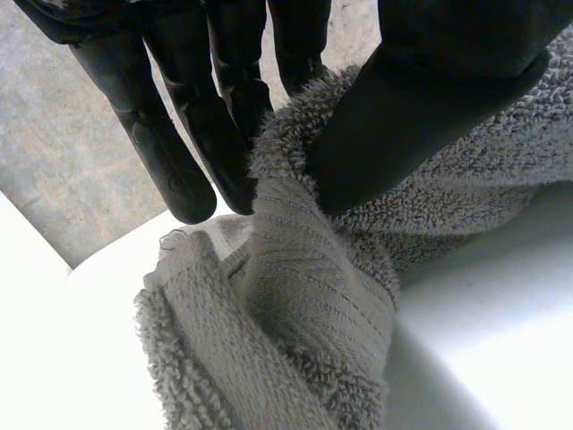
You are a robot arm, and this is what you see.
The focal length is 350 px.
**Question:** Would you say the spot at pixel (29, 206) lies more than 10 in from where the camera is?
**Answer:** Yes

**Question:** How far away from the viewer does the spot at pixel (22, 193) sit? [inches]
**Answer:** Approximately 24.1 in

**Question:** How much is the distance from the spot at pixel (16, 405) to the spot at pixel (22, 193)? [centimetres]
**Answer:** Approximately 43.4 cm

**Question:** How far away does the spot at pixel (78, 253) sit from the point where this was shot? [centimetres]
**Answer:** Approximately 66.3 cm

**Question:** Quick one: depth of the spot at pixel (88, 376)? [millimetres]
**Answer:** Approximately 285 mm

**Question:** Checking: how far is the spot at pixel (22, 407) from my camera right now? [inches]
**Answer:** Approximately 11.7 in

